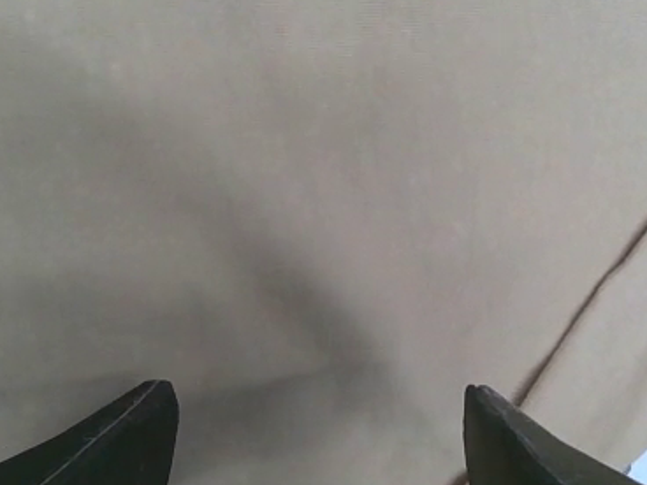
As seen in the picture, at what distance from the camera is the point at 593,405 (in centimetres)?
21.0

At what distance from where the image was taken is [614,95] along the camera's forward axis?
0.639ft

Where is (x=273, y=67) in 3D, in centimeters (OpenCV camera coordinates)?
(-1.1, -3.9, 15.9)

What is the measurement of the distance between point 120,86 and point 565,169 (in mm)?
121

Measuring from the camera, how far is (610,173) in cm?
19.9

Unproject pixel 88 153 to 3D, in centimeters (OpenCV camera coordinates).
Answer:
(-4.9, -1.8, 14.7)

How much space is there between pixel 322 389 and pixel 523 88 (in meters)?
0.096

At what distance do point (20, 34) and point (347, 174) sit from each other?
0.076 meters

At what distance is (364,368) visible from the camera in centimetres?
17.9

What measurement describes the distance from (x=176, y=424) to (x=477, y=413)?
2.55 inches

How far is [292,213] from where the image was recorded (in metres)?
0.165

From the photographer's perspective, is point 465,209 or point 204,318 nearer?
point 204,318

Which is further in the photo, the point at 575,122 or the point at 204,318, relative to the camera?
the point at 575,122

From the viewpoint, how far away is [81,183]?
0.484 feet

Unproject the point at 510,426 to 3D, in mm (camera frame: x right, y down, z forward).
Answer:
(31, 30, 111)

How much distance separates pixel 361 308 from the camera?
17.6 cm

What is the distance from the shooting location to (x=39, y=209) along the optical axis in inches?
5.72

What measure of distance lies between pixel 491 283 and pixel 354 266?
0.139 feet

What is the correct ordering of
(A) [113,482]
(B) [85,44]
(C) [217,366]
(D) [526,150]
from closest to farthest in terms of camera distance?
(A) [113,482] → (B) [85,44] → (C) [217,366] → (D) [526,150]

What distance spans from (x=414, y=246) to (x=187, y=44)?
2.90 inches

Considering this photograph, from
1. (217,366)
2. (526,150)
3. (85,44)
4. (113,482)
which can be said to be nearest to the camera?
(113,482)

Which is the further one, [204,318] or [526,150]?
[526,150]

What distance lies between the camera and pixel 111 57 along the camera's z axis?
0.479ft
